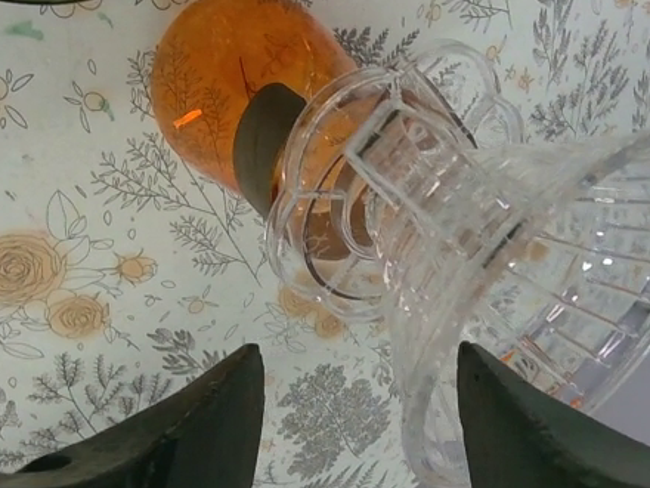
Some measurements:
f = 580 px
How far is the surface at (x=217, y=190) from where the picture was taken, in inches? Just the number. 12.3
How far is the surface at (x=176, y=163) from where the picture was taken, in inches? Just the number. 11.5
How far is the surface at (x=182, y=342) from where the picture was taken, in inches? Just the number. 13.9
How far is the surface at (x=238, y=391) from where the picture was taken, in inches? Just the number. 4.6
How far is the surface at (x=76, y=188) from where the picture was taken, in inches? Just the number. 10.8
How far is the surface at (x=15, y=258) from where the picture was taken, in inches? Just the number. 10.9
